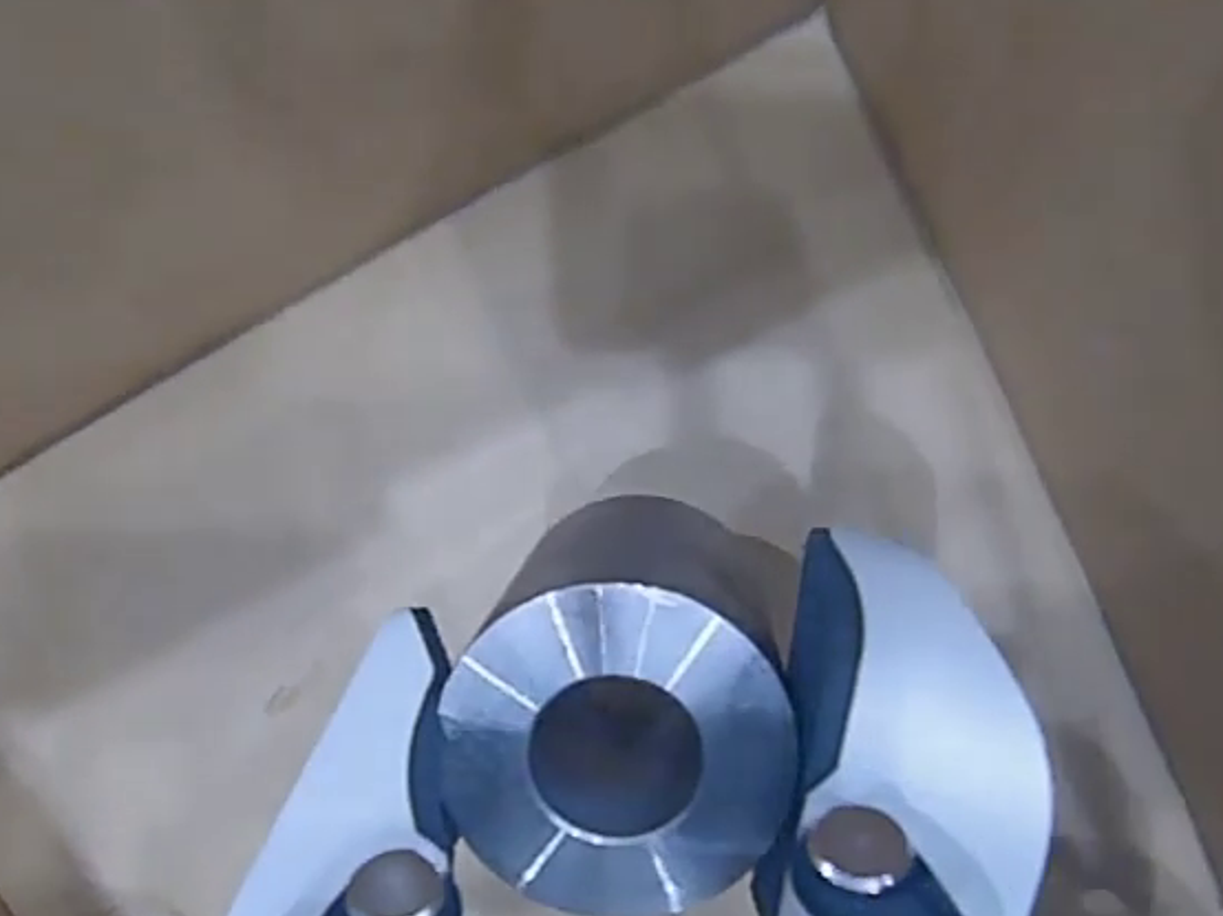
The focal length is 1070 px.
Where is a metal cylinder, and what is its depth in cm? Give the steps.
Pixel: (617, 720)
Edges: (441, 720), (787, 694)
Apparent size = √((787 - 441)² + (720 - 694)²) = 347 px
True size ≈ 3.4 cm
Distance = focal length · true size / apparent size = 1070 · 3.4 / 347 = 10.5 cm
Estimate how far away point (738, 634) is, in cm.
10.1
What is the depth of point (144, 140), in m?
0.119
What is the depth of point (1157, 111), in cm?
9.0
